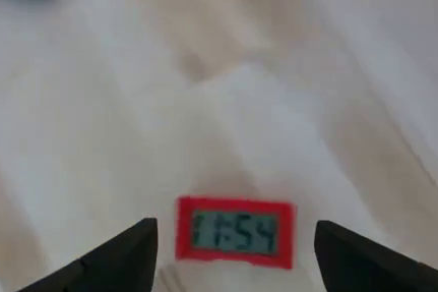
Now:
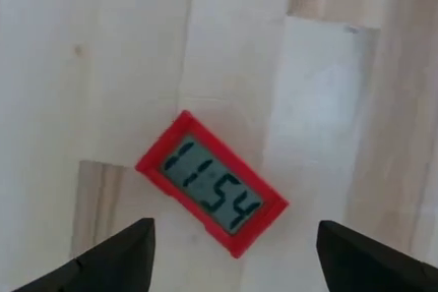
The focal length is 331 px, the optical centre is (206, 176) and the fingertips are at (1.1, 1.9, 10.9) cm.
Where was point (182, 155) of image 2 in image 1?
[199, 226]
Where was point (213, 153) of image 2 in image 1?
[219, 209]
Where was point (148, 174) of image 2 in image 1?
[188, 256]
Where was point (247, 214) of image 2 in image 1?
[275, 233]
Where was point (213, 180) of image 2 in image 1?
[232, 227]
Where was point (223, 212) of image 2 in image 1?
[256, 243]
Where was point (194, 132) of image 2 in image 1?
[197, 206]
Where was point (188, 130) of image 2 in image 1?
[192, 208]
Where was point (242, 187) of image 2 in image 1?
[254, 217]
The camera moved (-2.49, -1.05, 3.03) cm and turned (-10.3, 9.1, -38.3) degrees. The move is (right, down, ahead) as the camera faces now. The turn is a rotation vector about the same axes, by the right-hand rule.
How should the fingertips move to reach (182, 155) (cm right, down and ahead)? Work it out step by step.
Match in image 1: (199, 226)
Lens distortion: small
Corrected for the turn = (199, 226) rotated by (10.3, -9.1, 38.3) degrees = (139, 138)
Parallax in x = 139 - 182 = -43 px
Pixels from centre = 139 - 206 = -67 px
Depth = (focal length · move right - pixels from centre · move ahead) / parallax = (331 · (-2.49) - (-67) · 3.03) / (-43) = (-824.19 - (-203.01)) / (-43) = -621.18 / (-43) = 14.4 cm
Right of the camera = (x - centre x) · depth / focal length = (182 - 206) · 14.4 / 331 = -1.0 cm
Down from the camera = (y - centre y) · depth / focal length = (155 - 176) · 14.4 / 331 = -0.9 cm
Offset = (right, down, depth) - fingertips = (-1.0, -0.9, 14.4) - (1.1, 1.9, 10.9) = (-2.1, -2.8, 3.5) cm
Would the fingertips close on that exact spot? no
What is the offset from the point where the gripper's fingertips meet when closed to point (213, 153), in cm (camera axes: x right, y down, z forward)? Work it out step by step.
Match in image 1: (219, 209)
Lens distortion: small
Corrected for the turn = (219, 209) rotated by (10.3, -9.1, 38.3) degrees = (166, 137)
Parallax in x = 166 - 213 = -47 px
Pixels from centre = 166 - 206 = -40 px
Depth = (focal length · move right - pixels from centre · move ahead) / parallax = (331 · (-2.49) - (-40) · 3.03) / (-47) = (-824.19 - (-121.2)) / (-47) = -702.99 / (-47) = 15.0 cm
Right of the camera = (x - centre x) · depth / focal length = (213 - 206) · 15.0 / 331 = 0.3 cm
Down from the camera = (y - centre y) · depth / focal length = (153 - 176) · 15.0 / 331 = -1.0 cm
Offset = (right, down, depth) - fingertips = (0.3, -1.0, 15.0) - (1.1, 1.9, 10.9) = (-0.8, -2.9, 4.1) cm
Would the fingertips close on that exact spot? no
